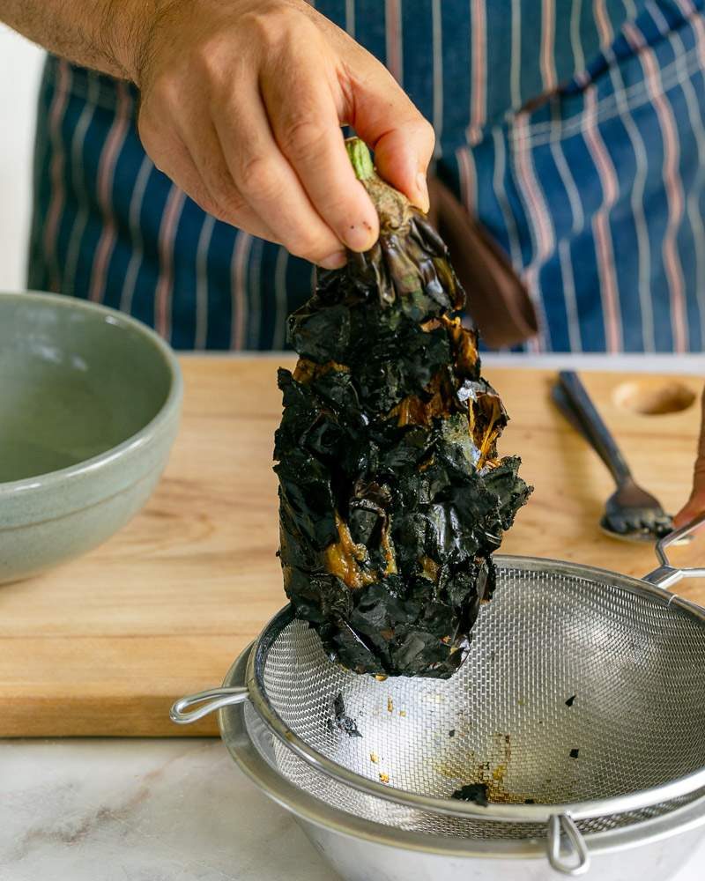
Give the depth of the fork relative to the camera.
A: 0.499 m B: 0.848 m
B
